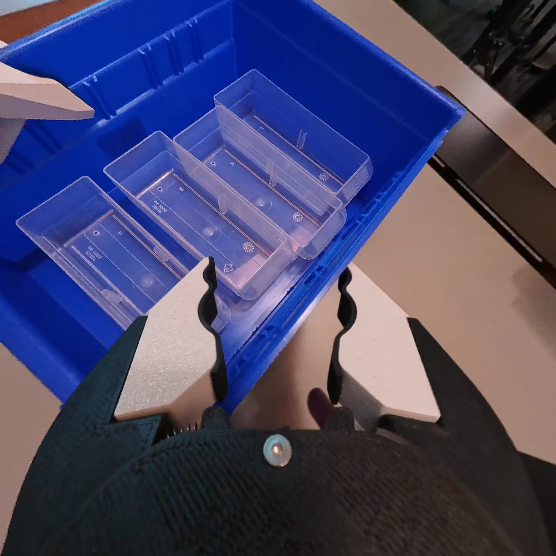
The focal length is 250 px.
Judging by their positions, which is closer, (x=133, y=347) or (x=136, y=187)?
(x=133, y=347)

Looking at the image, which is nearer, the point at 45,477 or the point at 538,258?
the point at 45,477

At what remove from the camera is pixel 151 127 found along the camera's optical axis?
21.5cm

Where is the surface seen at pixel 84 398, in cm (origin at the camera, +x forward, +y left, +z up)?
(6.2, 5.0, -3.1)

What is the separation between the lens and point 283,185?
0.238m

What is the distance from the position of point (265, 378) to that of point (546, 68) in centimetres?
258.7

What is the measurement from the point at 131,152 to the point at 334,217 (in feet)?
0.561

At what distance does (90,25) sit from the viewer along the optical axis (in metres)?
0.148

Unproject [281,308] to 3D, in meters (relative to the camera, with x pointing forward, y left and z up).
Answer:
(0.161, -0.003, -0.020)

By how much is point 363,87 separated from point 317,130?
0.050 m

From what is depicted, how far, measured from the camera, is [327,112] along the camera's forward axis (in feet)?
0.714

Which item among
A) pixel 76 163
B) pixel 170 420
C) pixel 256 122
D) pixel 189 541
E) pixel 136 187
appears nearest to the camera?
pixel 189 541

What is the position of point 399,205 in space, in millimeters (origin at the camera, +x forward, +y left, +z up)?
(264, -130, 78)

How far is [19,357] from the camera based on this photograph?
0.136m

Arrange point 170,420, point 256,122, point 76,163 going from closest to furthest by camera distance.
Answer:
1. point 170,420
2. point 76,163
3. point 256,122

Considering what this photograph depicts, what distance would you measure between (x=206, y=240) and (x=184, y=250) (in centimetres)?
2.1

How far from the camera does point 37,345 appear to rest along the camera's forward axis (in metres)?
0.140

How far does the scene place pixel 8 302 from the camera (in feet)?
0.484

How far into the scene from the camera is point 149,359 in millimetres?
72

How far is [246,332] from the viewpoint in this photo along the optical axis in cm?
20.3

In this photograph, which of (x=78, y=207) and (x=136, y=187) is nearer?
(x=78, y=207)

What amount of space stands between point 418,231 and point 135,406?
28.1 cm

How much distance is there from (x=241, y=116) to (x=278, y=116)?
42 mm
